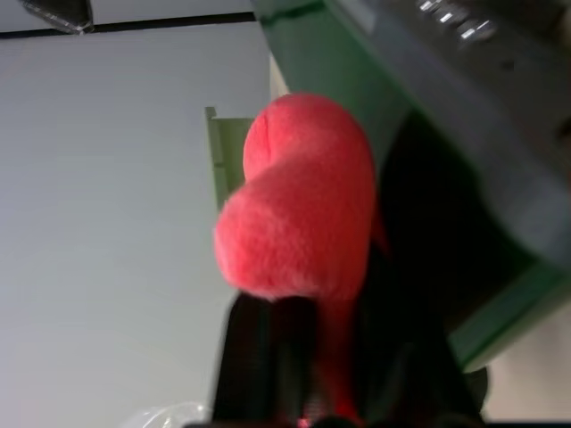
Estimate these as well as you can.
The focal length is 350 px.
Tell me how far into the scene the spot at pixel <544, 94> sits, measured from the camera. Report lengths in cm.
7.1 centimeters

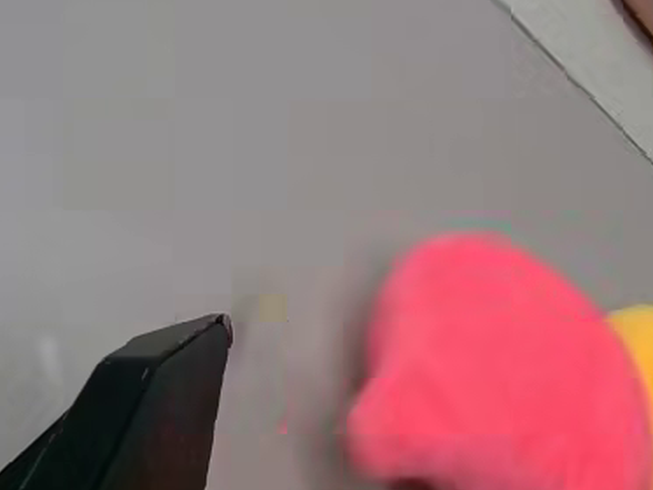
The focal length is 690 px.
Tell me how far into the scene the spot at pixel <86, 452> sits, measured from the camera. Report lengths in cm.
6.6 centimeters

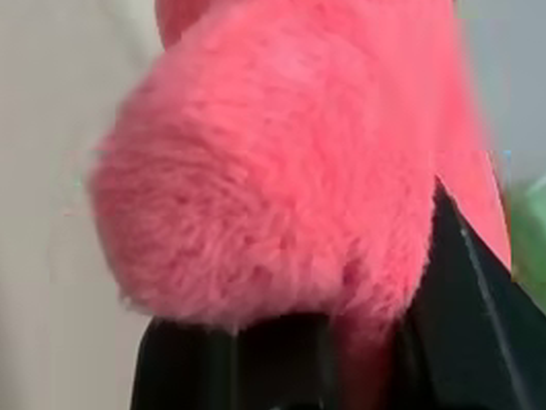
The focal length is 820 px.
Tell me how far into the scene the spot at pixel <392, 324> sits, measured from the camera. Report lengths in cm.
6.7 centimeters

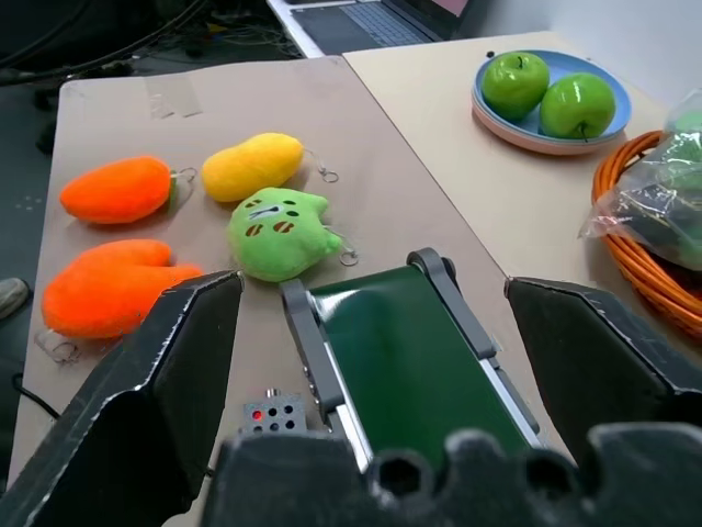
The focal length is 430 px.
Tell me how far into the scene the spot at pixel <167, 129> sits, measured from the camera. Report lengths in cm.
49.0 centimeters

